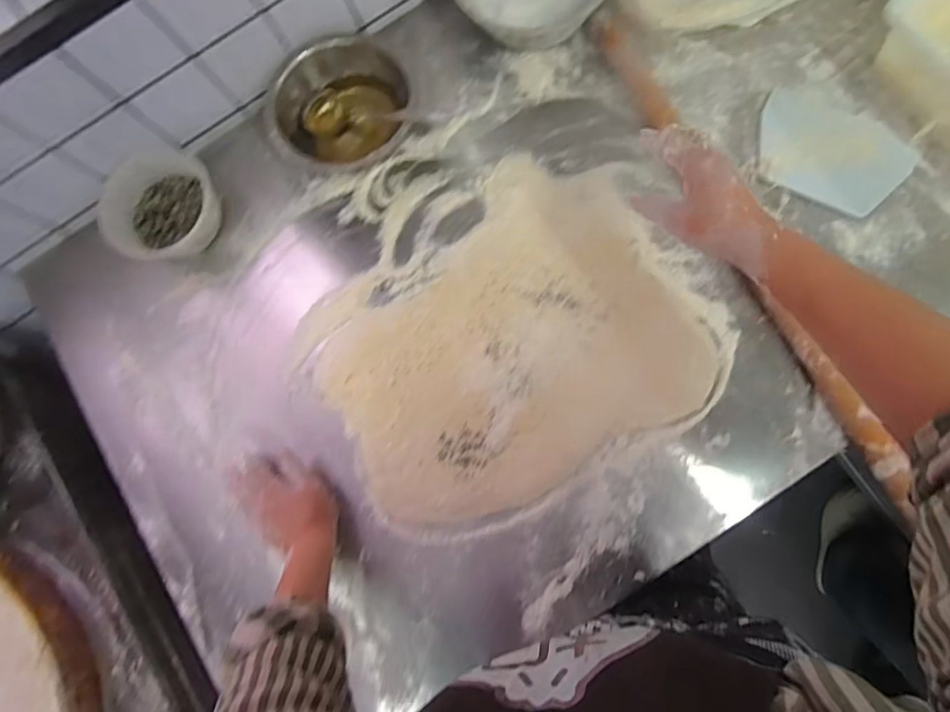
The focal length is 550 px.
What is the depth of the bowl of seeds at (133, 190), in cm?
70.9
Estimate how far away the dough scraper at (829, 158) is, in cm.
67.5
